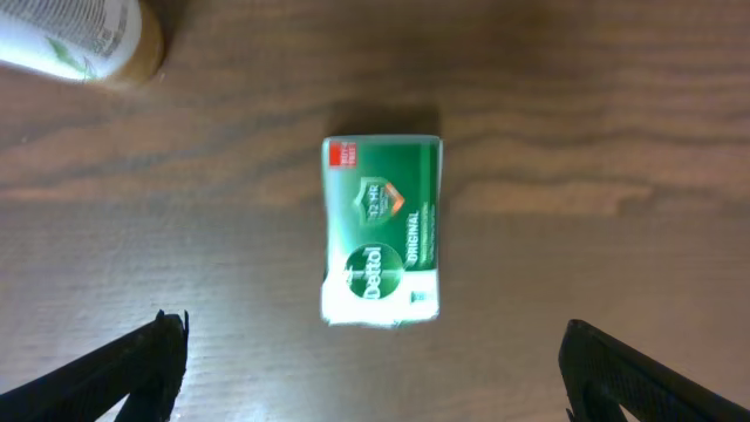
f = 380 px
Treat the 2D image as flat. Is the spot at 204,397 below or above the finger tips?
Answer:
Below
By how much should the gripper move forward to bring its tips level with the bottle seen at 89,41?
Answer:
0.068 m
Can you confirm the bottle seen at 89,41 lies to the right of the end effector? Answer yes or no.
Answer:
No
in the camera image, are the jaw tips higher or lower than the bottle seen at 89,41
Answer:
Lower
